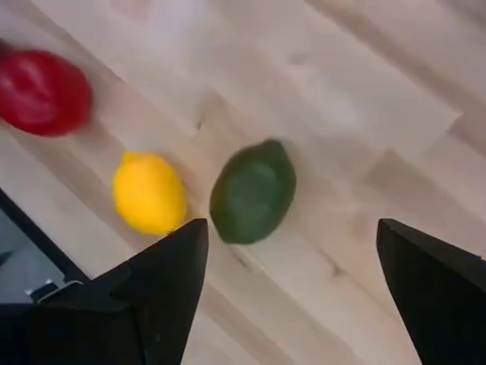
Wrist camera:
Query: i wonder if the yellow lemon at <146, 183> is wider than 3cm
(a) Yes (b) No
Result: a
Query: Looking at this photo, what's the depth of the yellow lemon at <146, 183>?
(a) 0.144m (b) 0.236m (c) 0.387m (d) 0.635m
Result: b
